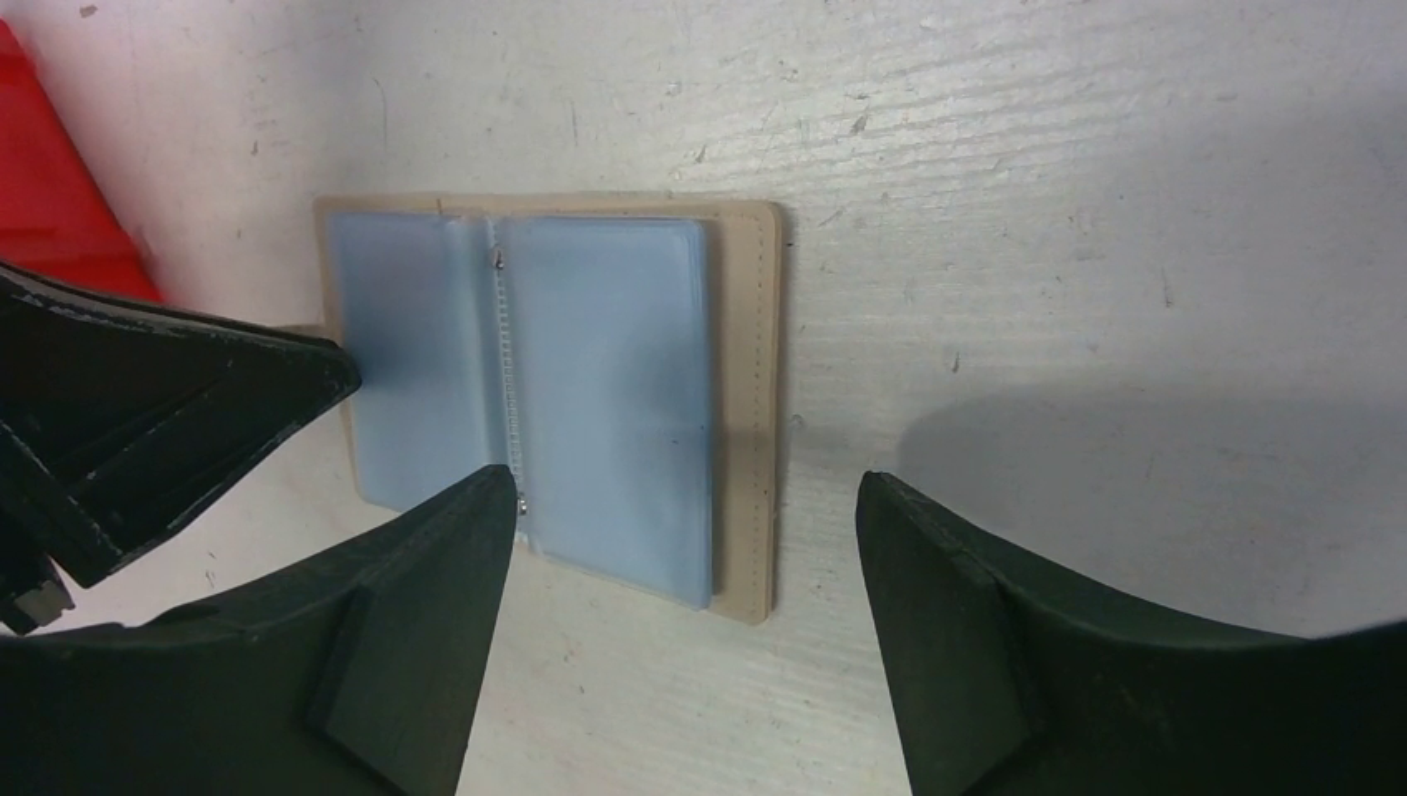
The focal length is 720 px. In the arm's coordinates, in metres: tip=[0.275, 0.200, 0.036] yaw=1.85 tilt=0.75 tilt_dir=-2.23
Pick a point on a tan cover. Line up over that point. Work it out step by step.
Tan cover: pixel (745, 223)
Going straight down, the gripper lands at: (744, 441)
Offset right in the image ≈ 0.000 m
Offset up in the image ≈ 0.052 m
Image right, in the arm's axes = (cos(yaw), sin(yaw)) = (cos(1.85), sin(1.85)) = (-0.276, 0.961)
Image up, in the arm's axes = (-sin(yaw), cos(yaw)) = (-0.961, -0.276)
Move = offset right × image right + offset up × image up = 0.000 × (-0.276, 0.961) + 0.052 × (-0.961, -0.276) = (-0.050, -0.014) m
Target = tip + move = (0.275, 0.200) + (-0.050, -0.014) = (0.225, 0.186) m
Length of the move = √((-0.050)² + (-0.014)²) = 0.052 m
Lined up before moving (within 0.02 m)? 0.052 ≥ 0.02, so no
